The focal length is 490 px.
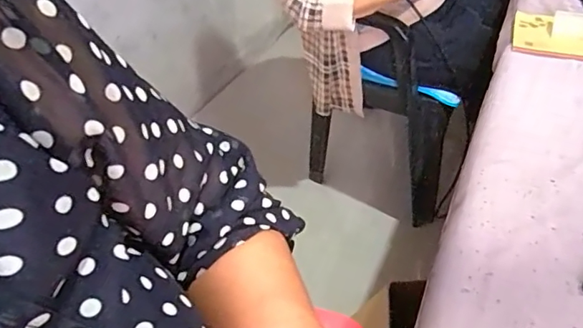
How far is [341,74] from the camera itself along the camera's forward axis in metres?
1.034

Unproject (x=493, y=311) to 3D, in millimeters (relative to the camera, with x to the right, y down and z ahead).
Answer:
(156, 115, 357)

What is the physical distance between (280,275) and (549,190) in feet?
0.906

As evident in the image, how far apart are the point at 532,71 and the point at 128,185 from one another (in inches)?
20.90

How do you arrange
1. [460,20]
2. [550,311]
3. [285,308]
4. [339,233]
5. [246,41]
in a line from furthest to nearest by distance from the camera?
[246,41]
[339,233]
[460,20]
[550,311]
[285,308]

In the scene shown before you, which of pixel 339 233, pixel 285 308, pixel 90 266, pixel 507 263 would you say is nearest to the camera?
pixel 90 266

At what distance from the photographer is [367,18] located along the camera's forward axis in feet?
2.803

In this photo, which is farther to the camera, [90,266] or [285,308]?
[285,308]

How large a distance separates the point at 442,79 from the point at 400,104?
11.5 cm

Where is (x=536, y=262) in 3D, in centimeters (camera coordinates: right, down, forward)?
(20.6, 8.3, 38.2)

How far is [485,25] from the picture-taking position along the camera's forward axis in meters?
0.924

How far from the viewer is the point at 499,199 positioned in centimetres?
43.8

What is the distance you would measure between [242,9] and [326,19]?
3.044ft

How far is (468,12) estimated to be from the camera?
36.80 inches

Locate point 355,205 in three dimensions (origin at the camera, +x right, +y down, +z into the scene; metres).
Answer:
(0.163, 0.102, 1.214)

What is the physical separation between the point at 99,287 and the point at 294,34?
1630 millimetres

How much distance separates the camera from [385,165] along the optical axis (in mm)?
1362

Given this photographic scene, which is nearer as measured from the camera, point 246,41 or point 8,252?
point 8,252

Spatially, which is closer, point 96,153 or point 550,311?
point 96,153

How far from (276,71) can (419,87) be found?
0.955 meters

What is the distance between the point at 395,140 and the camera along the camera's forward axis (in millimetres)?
1343

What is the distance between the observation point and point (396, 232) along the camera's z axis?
1147 mm

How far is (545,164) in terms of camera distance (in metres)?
0.464
